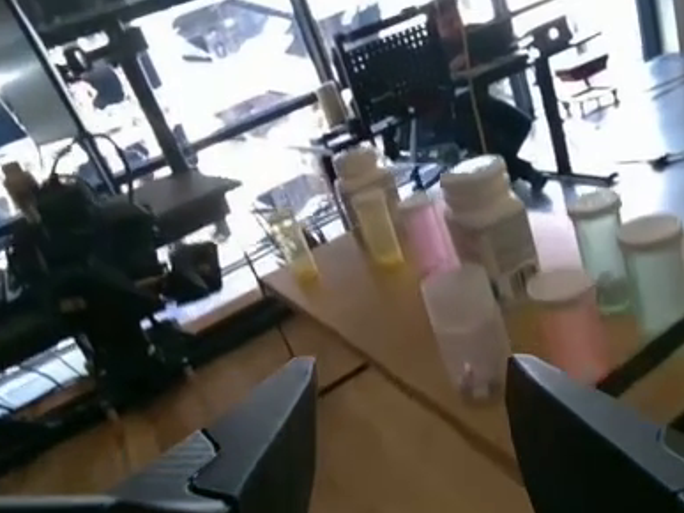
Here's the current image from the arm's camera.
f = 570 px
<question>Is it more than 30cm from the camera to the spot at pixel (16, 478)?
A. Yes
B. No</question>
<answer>A</answer>
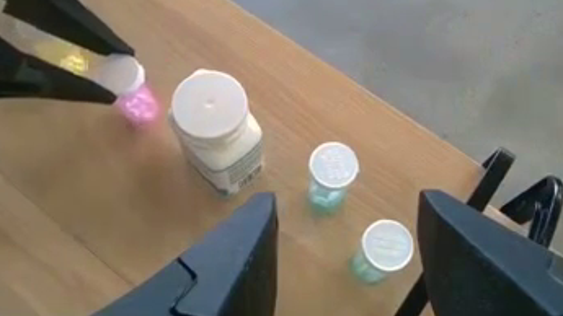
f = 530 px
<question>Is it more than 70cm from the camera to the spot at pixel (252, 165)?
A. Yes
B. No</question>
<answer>B</answer>
